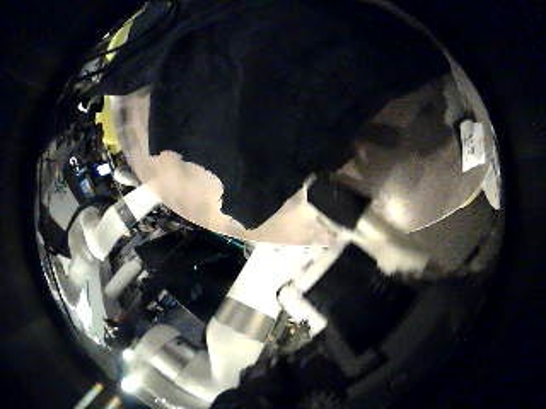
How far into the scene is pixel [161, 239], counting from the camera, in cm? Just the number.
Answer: 36.9
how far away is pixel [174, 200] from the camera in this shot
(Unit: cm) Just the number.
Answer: 19.2
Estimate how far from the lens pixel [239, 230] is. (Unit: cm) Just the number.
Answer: 15.2
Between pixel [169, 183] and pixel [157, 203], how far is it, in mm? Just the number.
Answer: 307
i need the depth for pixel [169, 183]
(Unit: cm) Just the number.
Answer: 16.7
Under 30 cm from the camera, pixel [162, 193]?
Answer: Yes.
